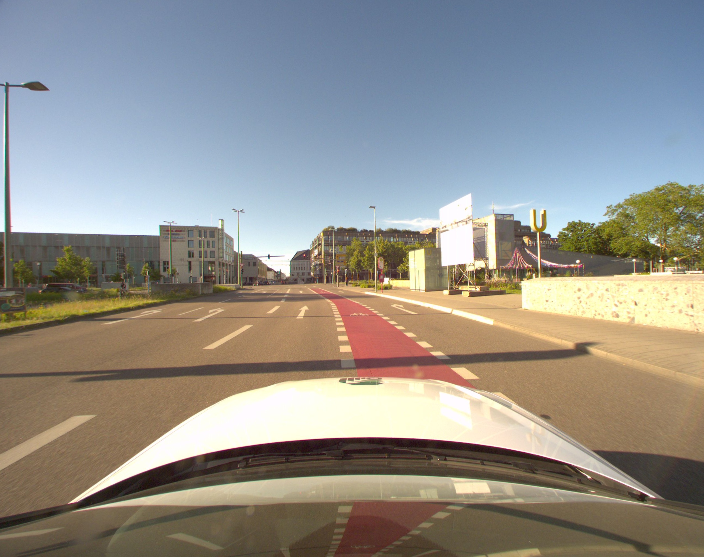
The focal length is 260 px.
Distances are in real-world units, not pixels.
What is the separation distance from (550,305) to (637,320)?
270 cm

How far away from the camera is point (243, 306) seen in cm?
1501

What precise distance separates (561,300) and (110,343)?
14090 millimetres

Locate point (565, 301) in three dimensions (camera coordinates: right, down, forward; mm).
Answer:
(7746, 903, 9802)

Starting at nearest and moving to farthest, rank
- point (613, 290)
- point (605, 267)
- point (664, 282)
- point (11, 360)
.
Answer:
point (11, 360) < point (664, 282) < point (613, 290) < point (605, 267)

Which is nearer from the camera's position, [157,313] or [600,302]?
[600,302]

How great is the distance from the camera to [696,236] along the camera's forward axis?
6339cm

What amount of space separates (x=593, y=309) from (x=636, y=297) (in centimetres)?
123

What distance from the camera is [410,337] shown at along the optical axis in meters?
6.79

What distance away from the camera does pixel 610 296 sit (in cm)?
839

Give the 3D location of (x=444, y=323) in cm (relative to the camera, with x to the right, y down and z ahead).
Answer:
(290, 154, 878)

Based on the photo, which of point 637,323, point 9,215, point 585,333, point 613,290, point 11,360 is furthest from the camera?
point 9,215

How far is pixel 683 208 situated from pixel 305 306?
8844 centimetres

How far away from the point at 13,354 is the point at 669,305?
15.4 m

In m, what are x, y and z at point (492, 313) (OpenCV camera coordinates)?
(4.96, 1.33, 9.61)

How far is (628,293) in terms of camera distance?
7.94 m

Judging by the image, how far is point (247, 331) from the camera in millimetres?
7656

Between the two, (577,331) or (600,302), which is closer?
(577,331)

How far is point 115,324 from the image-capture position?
28.5 ft

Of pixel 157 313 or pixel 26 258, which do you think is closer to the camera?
pixel 157 313

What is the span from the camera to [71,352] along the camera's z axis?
549 centimetres

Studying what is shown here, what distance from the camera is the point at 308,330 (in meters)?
7.91

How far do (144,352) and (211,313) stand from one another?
6.22m
